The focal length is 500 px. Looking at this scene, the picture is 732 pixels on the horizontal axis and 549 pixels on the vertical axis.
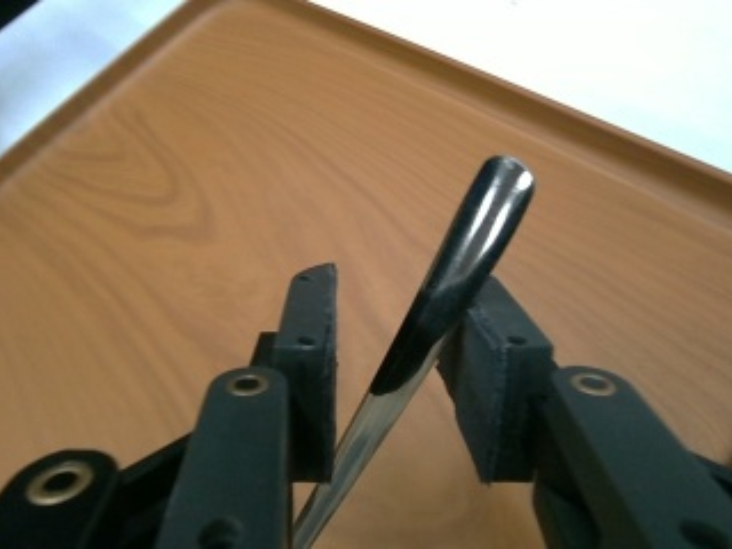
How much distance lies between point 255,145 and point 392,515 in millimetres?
172

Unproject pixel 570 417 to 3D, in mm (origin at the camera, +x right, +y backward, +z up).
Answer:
(26, -64, -18)

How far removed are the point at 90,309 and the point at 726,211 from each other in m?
0.244

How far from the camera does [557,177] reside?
0.181 metres

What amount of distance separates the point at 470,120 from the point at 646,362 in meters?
0.113

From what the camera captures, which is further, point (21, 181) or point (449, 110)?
point (21, 181)

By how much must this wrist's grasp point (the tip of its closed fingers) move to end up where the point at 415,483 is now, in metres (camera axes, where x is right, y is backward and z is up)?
(0.010, -0.033, -0.055)

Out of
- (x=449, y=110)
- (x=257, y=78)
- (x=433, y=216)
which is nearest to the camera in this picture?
(x=433, y=216)

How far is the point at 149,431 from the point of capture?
0.587 feet

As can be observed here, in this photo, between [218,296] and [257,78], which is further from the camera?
[257,78]

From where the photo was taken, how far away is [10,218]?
0.872 ft

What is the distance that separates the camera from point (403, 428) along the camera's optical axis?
154 mm

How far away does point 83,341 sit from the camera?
209mm

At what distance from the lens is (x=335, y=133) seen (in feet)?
0.733

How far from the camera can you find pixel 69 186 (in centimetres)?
26.4

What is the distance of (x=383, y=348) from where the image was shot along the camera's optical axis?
168 millimetres

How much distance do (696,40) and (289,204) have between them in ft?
0.565

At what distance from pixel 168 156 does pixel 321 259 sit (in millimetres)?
116

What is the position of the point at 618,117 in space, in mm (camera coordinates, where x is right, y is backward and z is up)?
(94, -189, 59)

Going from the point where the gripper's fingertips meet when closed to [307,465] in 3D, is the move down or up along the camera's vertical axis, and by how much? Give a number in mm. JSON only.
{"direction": "down", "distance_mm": 24}

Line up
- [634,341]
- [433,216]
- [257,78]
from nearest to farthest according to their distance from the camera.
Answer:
[634,341]
[433,216]
[257,78]

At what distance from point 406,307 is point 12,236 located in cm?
22.2

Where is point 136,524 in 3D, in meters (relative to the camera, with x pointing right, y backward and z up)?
(-0.028, -0.060, -0.031)

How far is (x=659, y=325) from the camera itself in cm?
14.8

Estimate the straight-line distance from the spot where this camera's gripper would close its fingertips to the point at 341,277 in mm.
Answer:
75

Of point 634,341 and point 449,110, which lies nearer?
point 634,341

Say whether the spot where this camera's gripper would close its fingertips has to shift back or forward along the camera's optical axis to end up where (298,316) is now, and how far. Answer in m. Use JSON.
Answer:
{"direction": "back", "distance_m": 0.028}
